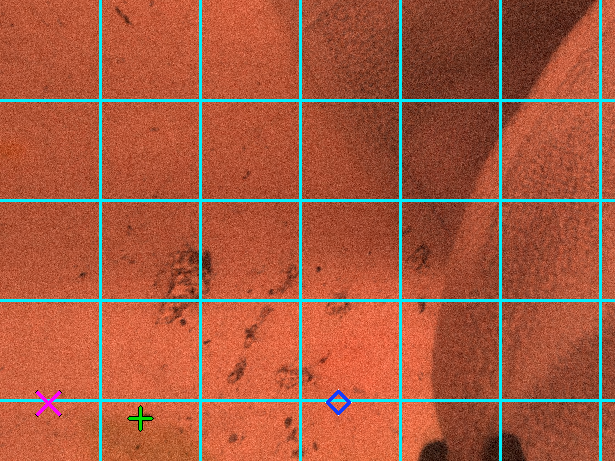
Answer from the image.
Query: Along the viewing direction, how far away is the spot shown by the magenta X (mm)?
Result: 169 mm
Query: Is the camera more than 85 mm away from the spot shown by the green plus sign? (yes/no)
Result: yes
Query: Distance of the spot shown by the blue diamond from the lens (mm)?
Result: 166 mm
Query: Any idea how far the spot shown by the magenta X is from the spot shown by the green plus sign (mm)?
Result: 20 mm
